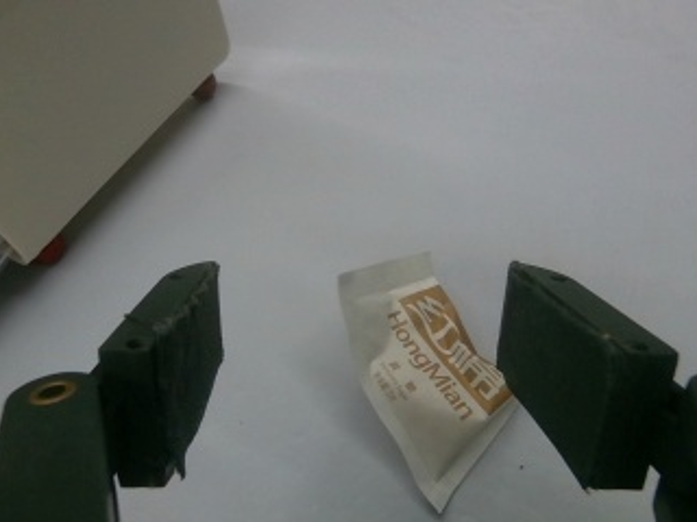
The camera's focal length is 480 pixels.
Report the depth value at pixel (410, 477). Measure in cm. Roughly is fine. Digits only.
13
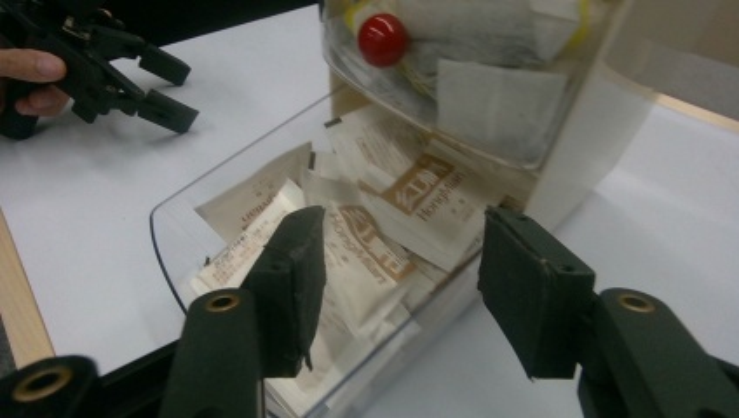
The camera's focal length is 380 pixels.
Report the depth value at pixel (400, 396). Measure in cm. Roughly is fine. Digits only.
18
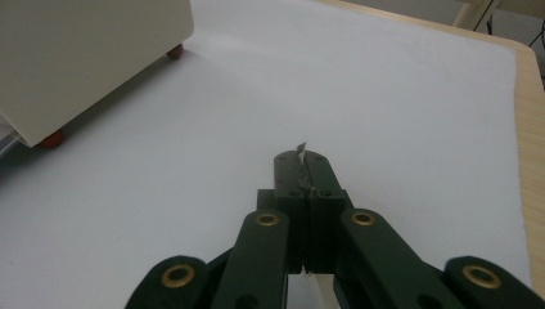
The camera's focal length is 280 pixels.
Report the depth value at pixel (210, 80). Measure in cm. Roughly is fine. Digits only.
23
